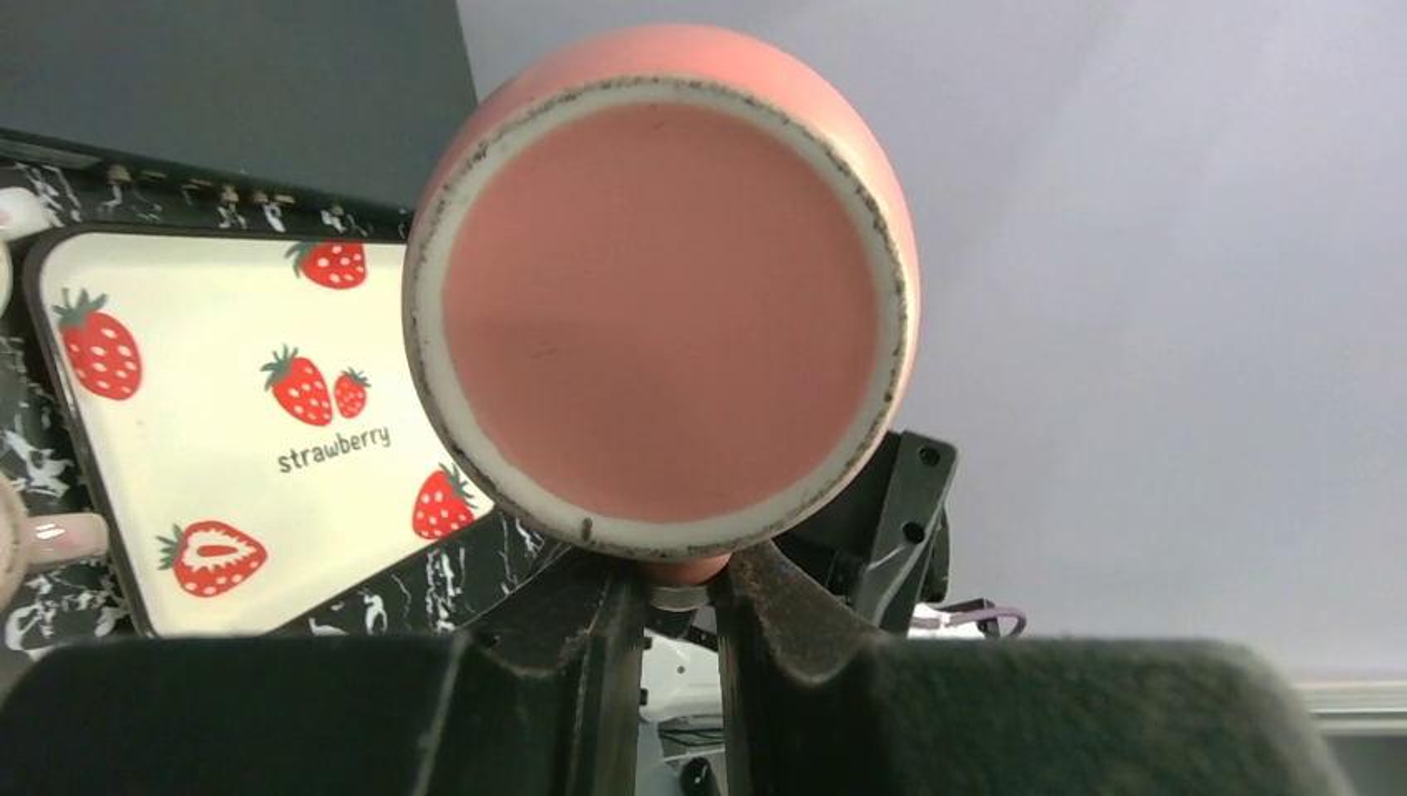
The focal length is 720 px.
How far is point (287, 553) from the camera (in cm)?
48.9
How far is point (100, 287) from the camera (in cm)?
40.6
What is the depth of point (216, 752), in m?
0.03
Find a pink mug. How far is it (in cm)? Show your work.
Position in the image: (661, 282)
Edge pixels: (404, 293), (918, 293)
Span in the image = 918 − 404 = 514 px
Actual span ≈ 5.4 cm
Depth = focal length × actual span / span in the image = 720 × 5.4 / 514 = 7.6 cm
